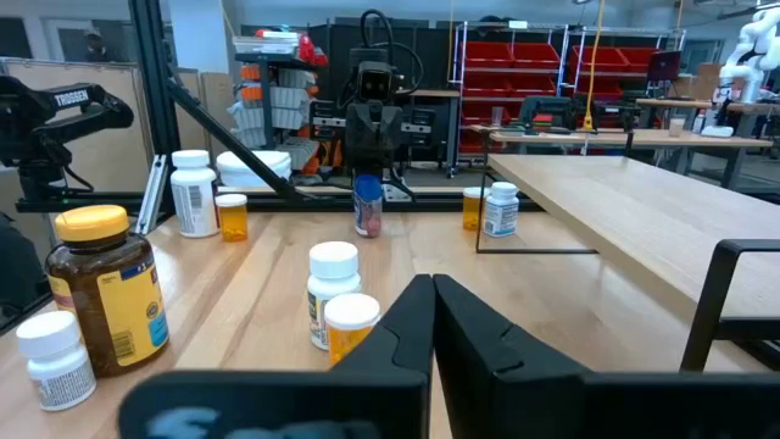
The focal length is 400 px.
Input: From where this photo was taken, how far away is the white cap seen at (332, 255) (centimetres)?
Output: Approx. 34.8cm
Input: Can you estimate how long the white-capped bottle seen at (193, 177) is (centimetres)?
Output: Approx. 13.2cm
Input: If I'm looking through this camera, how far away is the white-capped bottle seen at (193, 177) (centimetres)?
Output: Approx. 58.3cm
